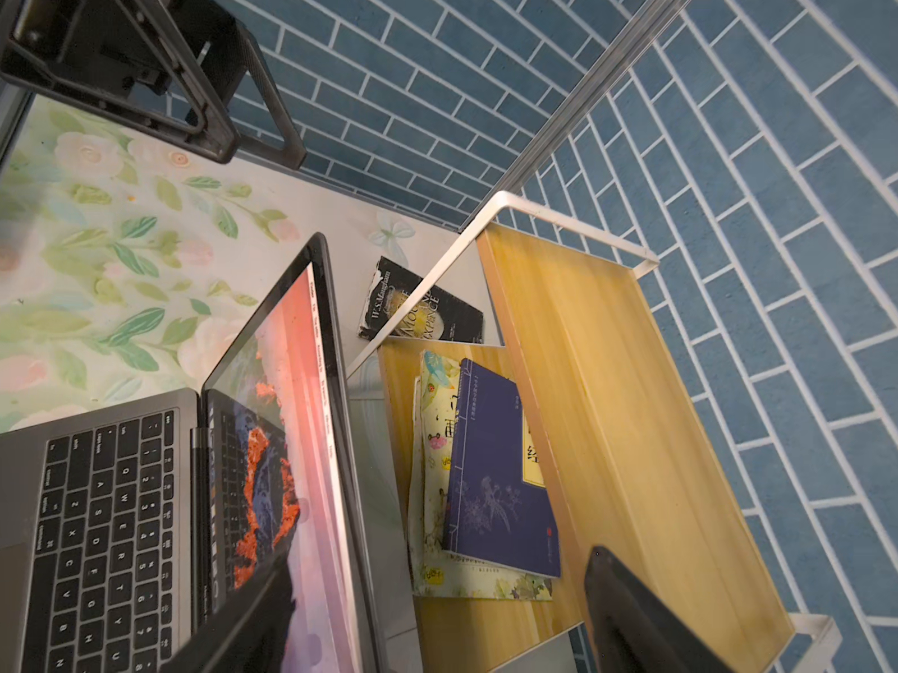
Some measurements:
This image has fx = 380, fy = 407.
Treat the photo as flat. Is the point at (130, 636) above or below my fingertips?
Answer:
below
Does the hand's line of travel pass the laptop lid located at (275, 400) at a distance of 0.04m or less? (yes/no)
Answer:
no
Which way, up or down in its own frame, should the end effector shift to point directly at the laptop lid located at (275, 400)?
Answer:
down
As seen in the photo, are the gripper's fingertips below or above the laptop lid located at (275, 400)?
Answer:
below
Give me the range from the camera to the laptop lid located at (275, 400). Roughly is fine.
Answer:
0.23m
